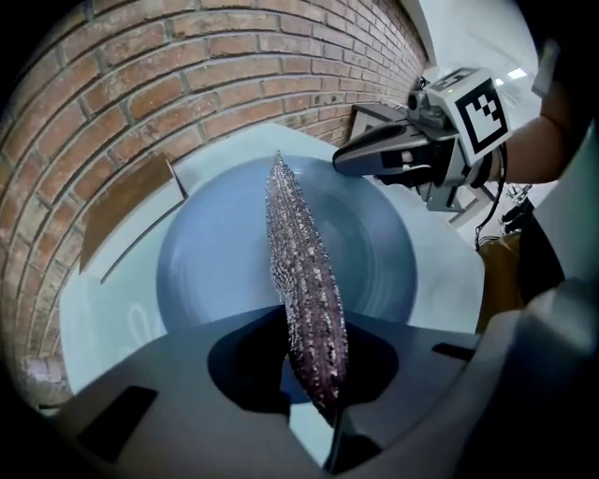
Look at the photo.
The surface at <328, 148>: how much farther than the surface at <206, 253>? 11.6 centimeters
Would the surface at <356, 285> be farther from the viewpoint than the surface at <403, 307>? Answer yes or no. yes
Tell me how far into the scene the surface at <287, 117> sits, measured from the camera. 37.3 centimeters
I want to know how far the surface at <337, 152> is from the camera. 15.8 centimeters
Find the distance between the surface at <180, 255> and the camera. 12.3 centimeters
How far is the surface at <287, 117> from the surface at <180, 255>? 48.1 centimeters
